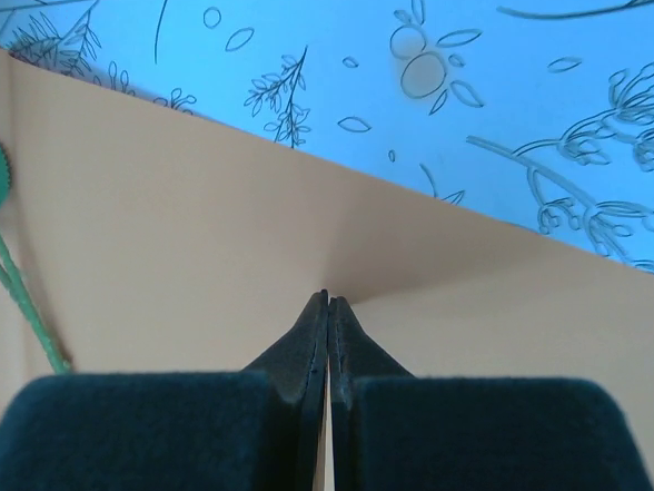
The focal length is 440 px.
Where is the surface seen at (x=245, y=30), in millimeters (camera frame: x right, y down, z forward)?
(-25, -67, 136)

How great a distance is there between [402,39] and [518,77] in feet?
0.109

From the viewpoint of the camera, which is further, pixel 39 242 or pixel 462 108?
pixel 39 242

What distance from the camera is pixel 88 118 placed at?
16.7 cm

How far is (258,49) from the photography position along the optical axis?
0.136 metres

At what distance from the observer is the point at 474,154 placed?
4.90 inches

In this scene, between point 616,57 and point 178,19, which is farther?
point 178,19

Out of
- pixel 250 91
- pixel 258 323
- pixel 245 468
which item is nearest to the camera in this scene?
pixel 245 468

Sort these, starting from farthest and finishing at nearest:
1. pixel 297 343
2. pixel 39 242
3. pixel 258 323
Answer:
pixel 39 242
pixel 258 323
pixel 297 343

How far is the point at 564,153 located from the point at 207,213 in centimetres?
11.8

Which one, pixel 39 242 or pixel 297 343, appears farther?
pixel 39 242

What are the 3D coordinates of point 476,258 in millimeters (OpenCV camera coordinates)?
(46, 4, 134)

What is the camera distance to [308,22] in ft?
0.422

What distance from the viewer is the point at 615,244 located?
11.9 centimetres

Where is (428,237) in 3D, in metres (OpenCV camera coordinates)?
(0.032, -0.002, 0.137)

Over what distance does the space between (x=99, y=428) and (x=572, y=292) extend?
0.130m

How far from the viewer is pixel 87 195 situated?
7.07 inches

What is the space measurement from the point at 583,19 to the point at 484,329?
0.090m

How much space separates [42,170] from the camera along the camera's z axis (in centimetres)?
18.3

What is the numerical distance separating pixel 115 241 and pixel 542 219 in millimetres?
161

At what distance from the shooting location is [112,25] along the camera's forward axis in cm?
15.1

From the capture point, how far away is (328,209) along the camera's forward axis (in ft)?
0.476
